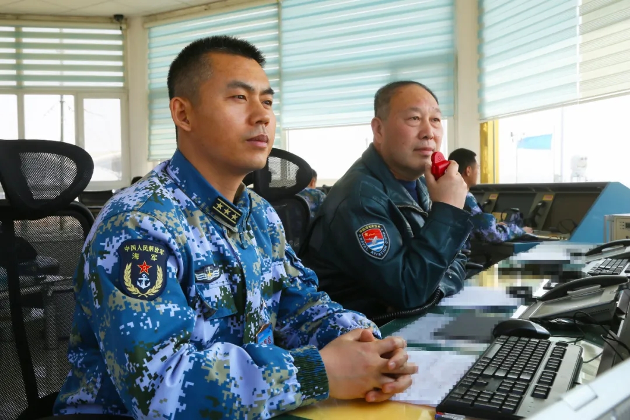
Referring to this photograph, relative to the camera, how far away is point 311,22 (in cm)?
525

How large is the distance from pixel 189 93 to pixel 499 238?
2.58 m

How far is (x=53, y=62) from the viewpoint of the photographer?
6055mm

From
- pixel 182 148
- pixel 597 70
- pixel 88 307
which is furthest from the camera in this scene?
pixel 597 70

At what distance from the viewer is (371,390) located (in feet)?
2.72

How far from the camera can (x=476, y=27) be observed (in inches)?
173

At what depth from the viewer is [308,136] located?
216 inches

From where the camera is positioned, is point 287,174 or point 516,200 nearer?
point 287,174

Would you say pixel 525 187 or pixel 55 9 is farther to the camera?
pixel 55 9

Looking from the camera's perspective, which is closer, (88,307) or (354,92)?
(88,307)

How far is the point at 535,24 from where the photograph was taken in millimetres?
3887

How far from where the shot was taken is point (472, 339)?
1111 mm

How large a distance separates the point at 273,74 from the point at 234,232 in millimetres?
4749

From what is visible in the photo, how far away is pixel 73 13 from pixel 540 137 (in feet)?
16.6

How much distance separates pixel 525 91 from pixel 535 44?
1.11ft

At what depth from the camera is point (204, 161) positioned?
1.04 meters

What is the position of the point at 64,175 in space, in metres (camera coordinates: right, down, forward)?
(-0.58, -0.08, 1.24)

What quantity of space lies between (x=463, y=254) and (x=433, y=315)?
646 millimetres

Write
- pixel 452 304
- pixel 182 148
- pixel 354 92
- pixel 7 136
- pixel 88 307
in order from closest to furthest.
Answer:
1. pixel 88 307
2. pixel 182 148
3. pixel 452 304
4. pixel 354 92
5. pixel 7 136

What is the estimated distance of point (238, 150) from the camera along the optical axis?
40.4 inches

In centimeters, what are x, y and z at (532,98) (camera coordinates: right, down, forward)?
(159, -81, 393)

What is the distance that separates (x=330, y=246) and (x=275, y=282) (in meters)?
0.51

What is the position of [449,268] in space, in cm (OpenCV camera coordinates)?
(43, 18, 171)
